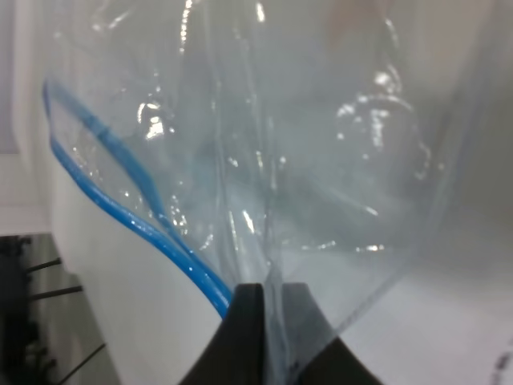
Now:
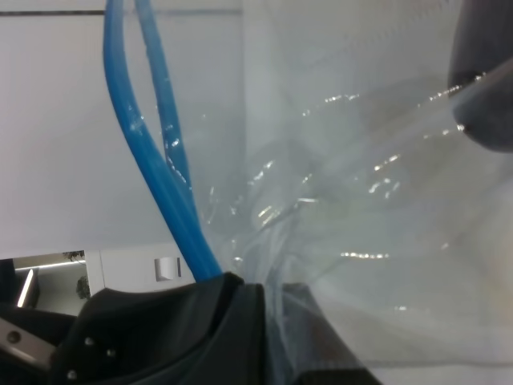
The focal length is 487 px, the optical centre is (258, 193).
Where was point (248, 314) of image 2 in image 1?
on the gripper
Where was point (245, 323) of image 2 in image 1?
on the gripper
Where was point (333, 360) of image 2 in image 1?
on the gripper
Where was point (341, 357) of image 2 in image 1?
on the gripper
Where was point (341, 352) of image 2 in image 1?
on the gripper
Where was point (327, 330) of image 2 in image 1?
on the gripper
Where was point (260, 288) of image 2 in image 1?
on the gripper
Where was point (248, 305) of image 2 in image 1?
on the gripper
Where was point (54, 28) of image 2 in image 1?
out of view
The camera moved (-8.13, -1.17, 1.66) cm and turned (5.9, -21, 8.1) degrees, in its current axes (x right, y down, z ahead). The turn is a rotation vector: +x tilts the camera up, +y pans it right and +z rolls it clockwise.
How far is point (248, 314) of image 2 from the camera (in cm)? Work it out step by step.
In image 1: it moves with the camera, so can't triangulate
Depth ≈ 9.9 cm
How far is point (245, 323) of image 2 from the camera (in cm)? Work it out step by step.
In image 1: it moves with the camera, so can't triangulate
Depth ≈ 9.6 cm
